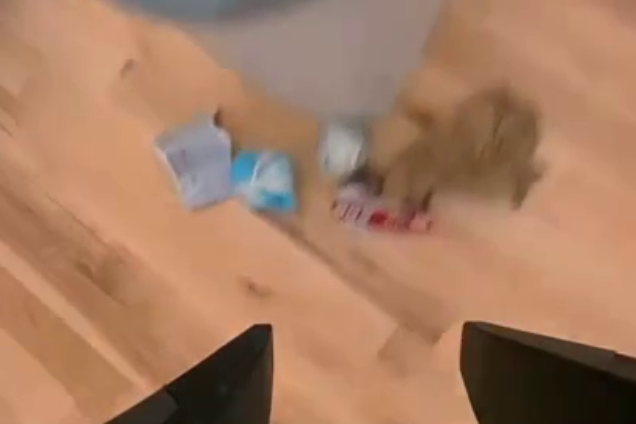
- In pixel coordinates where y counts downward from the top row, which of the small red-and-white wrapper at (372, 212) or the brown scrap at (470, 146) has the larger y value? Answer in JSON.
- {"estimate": "the small red-and-white wrapper"}
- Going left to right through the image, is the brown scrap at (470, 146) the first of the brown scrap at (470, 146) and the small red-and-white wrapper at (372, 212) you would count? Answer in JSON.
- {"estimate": "no"}
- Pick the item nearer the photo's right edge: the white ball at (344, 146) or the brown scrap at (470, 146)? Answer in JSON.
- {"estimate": "the brown scrap"}
